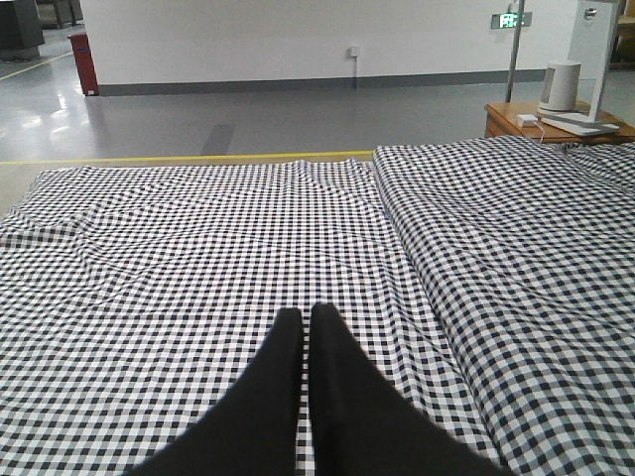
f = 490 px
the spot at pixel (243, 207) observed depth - 1235 mm
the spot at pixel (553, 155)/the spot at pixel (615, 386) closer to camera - the spot at pixel (615, 386)
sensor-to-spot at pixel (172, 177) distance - 1446 mm
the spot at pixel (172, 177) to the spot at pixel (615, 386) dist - 1196 mm
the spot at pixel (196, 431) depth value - 77 mm
